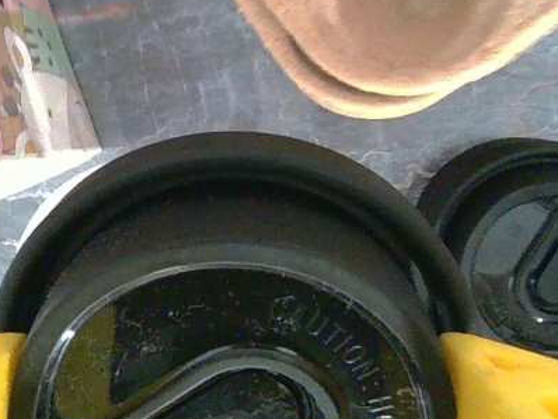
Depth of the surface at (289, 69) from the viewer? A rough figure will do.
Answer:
I'd say 0.17 m.
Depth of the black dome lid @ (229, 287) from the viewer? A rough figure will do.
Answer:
I'd say 0.08 m.
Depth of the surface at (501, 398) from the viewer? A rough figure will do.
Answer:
I'd say 0.08 m.
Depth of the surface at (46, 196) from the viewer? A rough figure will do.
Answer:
I'd say 0.27 m.
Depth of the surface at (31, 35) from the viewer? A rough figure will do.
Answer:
I'd say 0.21 m.
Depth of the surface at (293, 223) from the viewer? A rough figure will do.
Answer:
I'd say 0.08 m.
